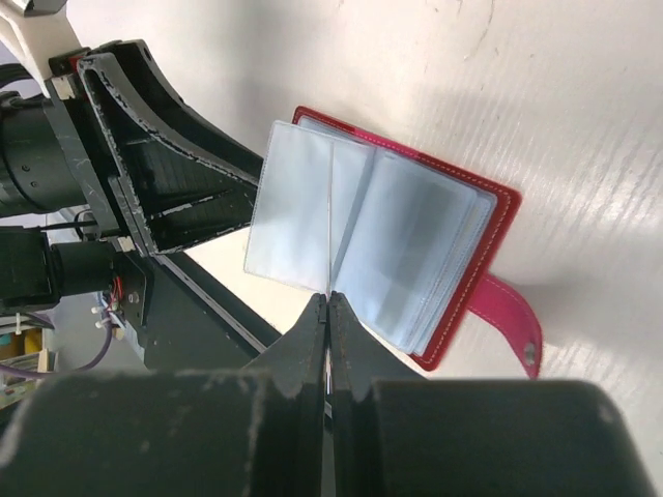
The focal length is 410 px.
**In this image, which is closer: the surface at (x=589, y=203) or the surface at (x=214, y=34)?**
surface at (x=589, y=203)

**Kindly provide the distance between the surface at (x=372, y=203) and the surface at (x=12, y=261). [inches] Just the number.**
14.9

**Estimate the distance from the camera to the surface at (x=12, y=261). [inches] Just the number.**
15.5

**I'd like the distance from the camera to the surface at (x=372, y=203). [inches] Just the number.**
8.9

